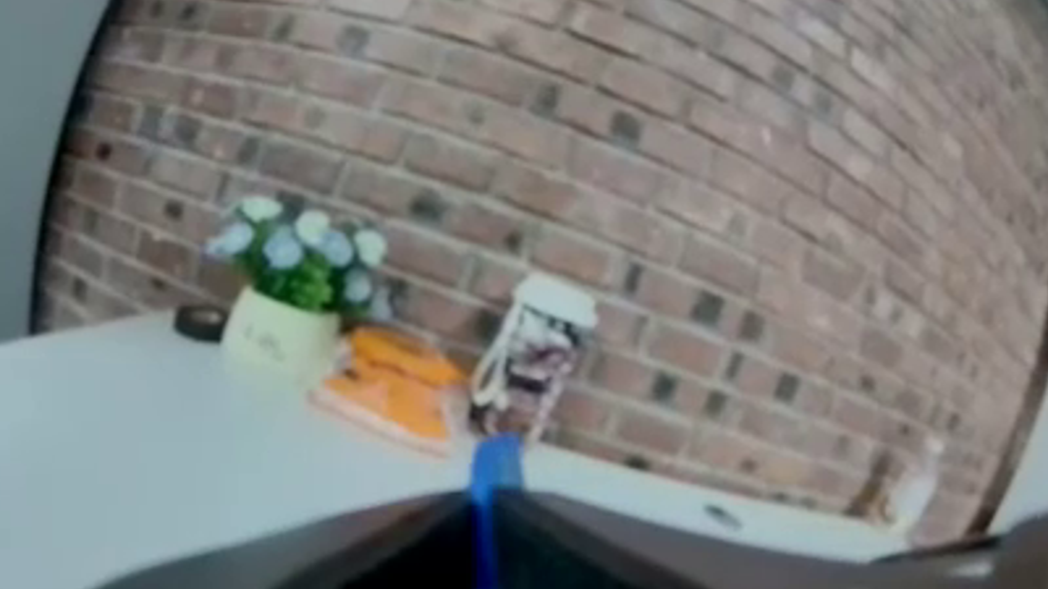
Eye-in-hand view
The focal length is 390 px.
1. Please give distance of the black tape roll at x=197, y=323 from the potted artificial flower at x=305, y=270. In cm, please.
approx. 15.8 cm
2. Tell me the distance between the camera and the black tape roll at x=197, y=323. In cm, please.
approx. 38.4 cm
